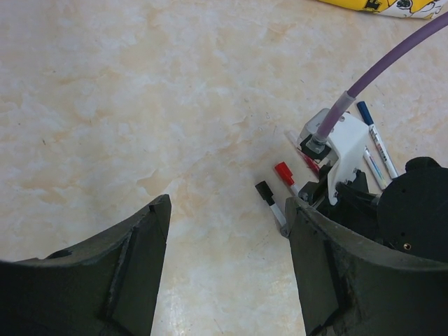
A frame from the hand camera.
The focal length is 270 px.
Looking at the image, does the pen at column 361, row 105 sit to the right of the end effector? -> yes
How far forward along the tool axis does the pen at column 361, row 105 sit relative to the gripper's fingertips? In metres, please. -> 0.285 metres
